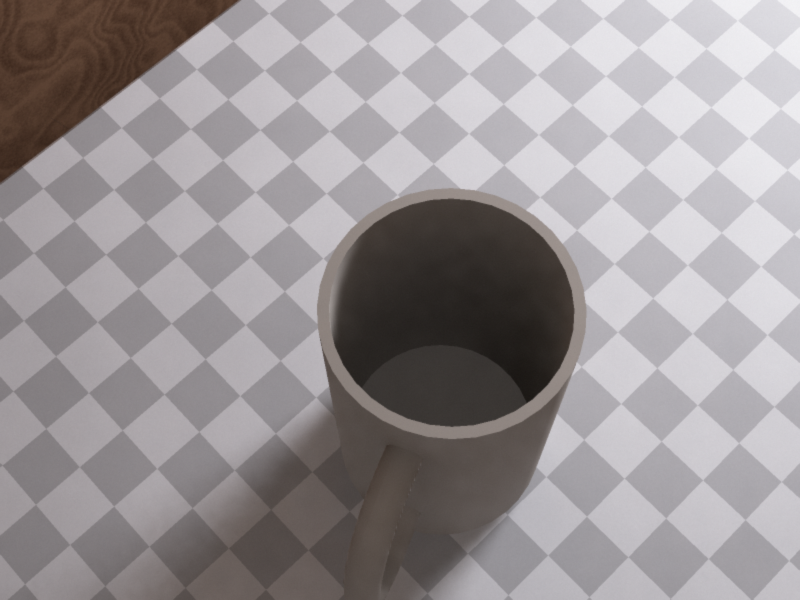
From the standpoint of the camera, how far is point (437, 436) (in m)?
0.29

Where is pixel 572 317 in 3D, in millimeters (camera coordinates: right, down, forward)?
(43, 4, 307)

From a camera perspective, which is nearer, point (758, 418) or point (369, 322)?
point (369, 322)

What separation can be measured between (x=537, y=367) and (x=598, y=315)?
5.9 cm

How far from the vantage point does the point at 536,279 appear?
0.33 metres

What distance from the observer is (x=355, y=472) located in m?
0.38

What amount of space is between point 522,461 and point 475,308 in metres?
0.06

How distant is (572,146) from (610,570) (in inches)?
6.06

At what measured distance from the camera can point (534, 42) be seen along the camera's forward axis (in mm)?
467

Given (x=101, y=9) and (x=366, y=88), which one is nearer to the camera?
(x=366, y=88)

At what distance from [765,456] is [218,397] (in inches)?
7.21

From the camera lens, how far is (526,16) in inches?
18.56

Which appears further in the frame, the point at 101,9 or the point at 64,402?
the point at 101,9

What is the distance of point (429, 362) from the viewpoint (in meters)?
0.41

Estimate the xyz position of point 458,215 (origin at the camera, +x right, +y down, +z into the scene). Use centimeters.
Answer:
(1.5, -2.2, 32.4)

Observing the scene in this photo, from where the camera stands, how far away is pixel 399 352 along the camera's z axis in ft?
1.36

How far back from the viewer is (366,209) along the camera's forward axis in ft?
1.45

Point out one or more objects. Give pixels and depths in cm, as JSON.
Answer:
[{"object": "mug", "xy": [443, 353], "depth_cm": 41.6}]
